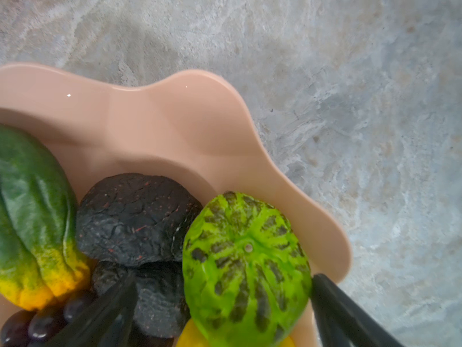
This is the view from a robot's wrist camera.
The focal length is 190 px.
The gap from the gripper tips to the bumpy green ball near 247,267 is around 23mm.
